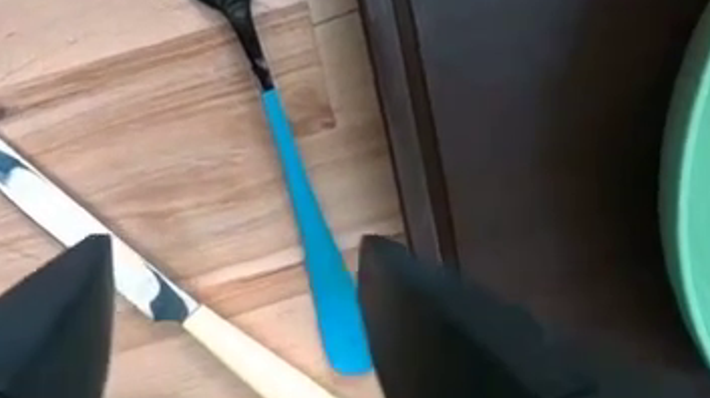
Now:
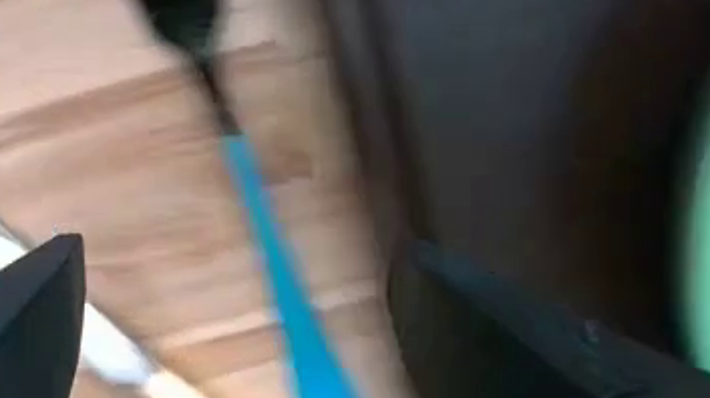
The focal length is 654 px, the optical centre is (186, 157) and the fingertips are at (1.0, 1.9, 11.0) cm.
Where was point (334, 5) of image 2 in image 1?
out of view
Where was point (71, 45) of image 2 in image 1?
[117, 7]
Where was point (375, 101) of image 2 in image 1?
[397, 57]
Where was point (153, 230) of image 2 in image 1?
[192, 178]
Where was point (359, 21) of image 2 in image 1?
out of view
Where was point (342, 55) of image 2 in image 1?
[366, 17]
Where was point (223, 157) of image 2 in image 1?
[256, 110]
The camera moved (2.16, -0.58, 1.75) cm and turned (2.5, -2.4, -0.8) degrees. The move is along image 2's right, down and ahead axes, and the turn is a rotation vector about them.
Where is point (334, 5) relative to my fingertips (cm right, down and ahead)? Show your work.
In image 1: out of view, so can't triangulate
Depth by eye: about 17.4 cm
Right of the camera = (x - centre x) * depth / focal length = (334 - 186) * 17.4 / 654 = 3.9 cm
Down from the camera = (y - centre y) * depth / focal length = (5 - 157) * 17.4 / 654 = -4.0 cm
Offset = (right, down, depth) - fingertips = (3.9, -4.0, 17.4) - (1.0, 1.9, 11.0) = (2.9, -5.9, 6.4) cm
Between the fingers? no
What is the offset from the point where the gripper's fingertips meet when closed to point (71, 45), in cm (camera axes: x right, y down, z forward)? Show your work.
In image 1: (117, 7)
Lens distortion: small
With the camera's turn undone = (117, 7) rotated by (-2.5, 2.4, 0.8) degrees = (147, 36)
Parallax in x = 147 - 71 = 76 px
Pixels from centre = 147 - 186 = -39 px
Depth = (focal length * move right - pixels from centre * move ahead) / parallax = (654 * 2.16 - (-39) * 1.75) / 76 = (1412.64 - (-68.25)) / 76 = 1480.89 / 76 = 19.5 cm
Right of the camera = (x - centre x) * depth / focal length = (71 - 186) * 19.5 / 654 = -3.4 cm
Down from the camera = (y - centre y) * depth / focal length = (45 - 157) * 19.5 / 654 = -3.3 cm
Offset = (right, down, depth) - fingertips = (-3.4, -3.3, 19.5) - (1.0, 1.9, 11.0) = (-4.4, -5.2, 8.5) cm
Between the fingers? no
